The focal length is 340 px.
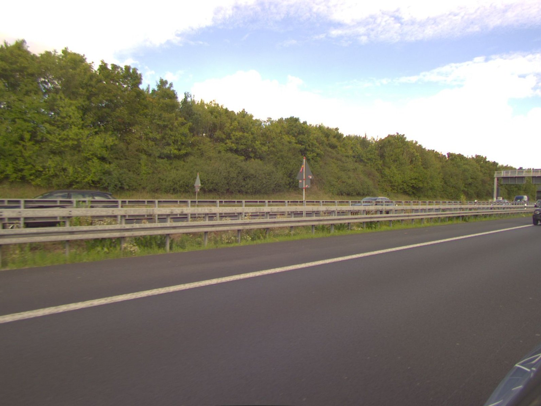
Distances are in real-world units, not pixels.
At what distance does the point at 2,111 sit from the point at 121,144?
896cm

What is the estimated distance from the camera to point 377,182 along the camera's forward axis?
5999cm

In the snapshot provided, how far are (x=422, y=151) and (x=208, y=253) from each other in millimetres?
78345

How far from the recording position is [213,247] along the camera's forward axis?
399 inches

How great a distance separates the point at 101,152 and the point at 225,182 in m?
12.5

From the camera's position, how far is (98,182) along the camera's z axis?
27658 millimetres

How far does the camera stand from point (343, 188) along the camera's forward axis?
50.1 metres

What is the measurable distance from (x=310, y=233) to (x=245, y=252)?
4.91 meters

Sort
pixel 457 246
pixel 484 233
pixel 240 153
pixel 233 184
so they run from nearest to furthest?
pixel 457 246, pixel 484 233, pixel 233 184, pixel 240 153

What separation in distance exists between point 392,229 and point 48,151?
25859 mm

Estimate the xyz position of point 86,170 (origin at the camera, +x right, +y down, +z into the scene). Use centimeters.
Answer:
(-1507, -255, 2685)

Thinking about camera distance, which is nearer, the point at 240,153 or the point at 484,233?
the point at 484,233

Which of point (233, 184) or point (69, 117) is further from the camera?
point (233, 184)

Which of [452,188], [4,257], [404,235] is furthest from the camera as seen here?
[452,188]

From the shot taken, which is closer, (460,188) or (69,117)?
(69,117)

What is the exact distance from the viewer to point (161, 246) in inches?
407

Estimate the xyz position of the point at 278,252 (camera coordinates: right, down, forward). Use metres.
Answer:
(0.21, 1.30, 9.16)

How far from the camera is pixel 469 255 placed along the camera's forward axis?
911 centimetres

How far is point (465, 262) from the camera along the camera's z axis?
8.18 metres

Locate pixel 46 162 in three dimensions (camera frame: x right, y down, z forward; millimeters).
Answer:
(-17249, -3014, 25124)

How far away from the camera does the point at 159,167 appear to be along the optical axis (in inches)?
1281

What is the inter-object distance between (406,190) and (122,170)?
5570 centimetres

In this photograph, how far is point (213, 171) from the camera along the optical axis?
34809 millimetres
